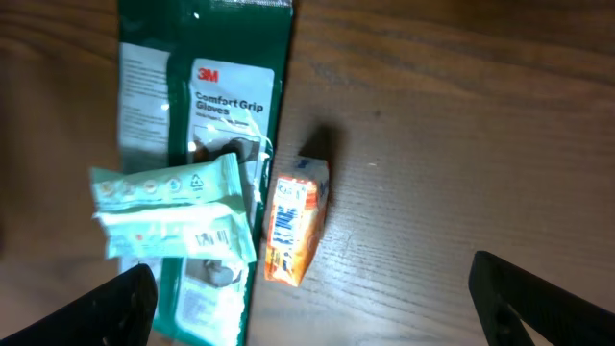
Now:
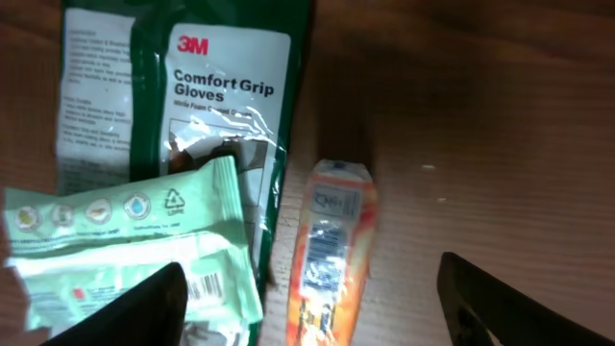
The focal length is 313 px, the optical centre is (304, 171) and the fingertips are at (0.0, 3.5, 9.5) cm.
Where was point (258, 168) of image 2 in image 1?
[253, 160]
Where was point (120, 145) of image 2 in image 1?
[161, 140]
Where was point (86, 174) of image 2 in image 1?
[139, 158]
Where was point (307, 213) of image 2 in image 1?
[275, 197]
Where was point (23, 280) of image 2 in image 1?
[105, 227]
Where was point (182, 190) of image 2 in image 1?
[201, 175]
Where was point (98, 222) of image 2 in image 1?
[150, 193]
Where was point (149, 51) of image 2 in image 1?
[178, 77]
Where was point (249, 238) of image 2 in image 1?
[247, 207]
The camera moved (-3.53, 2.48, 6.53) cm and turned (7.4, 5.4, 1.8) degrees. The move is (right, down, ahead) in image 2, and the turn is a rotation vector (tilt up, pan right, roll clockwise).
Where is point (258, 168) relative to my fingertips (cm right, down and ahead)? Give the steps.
Same point in image 1: (253, 160)
Lens distortion: small
With the camera's turn undone = (253, 160) rotated by (-7.4, -5.4, -1.8) degrees = (222, 203)
Shift in x = 222 - 258 = -36 px
Pixels from centre = 222 - 304 = -82 px
Depth = (focal length * move right - pixels from centre * move ahead) / shift = (313 * (-3.53) - (-82) * 6.53) / (-36) = (-1104.89 - (-535.46)) / (-36) = -569.43 / (-36) = 15.8 cm
Right of the camera = (x - centre x) * depth / focal length = (258 - 304) * 15.8 / 313 = -2.3 cm
Down from the camera = (y - centre y) * depth / focal length = (168 - 171) * 15.8 / 313 = -0.2 cm
Offset = (right, down, depth) - fingertips = (-2.3, -0.2, 15.8) - (0.0, 3.5, 9.5) = (-2.3, -3.7, 6.3) cm
Between the fingers? no
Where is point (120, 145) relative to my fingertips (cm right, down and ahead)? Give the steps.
Same point in image 1: (161, 140)
Lens distortion: small
With the camera's turn undone = (161, 140) rotated by (-7.4, -5.4, -1.8) degrees = (124, 185)
Shift in y = 185 - 145 = 40 px
Pixels from centre = 185 - 171 = 14 px
Depth = (focal length * move down - pixels from centre * move ahead) / shift = (313 * 2.48 - 14 * 6.53) / 40 = (776.24 - 91.42) / 40 = 684.82 / 40 = 17.1 cm
Right of the camera = (x - centre x) * depth / focal length = (120 - 304) * 17.1 / 313 = -10.1 cm
Down from the camera = (y - centre y) * depth / focal length = (145 - 171) * 17.1 / 313 = -1.4 cm
Offset = (right, down, depth) - fingertips = (-10.1, -1.4, 17.1) - (0.0, 3.5, 9.5) = (-10.1, -4.9, 7.6) cm
Between the fingers? no
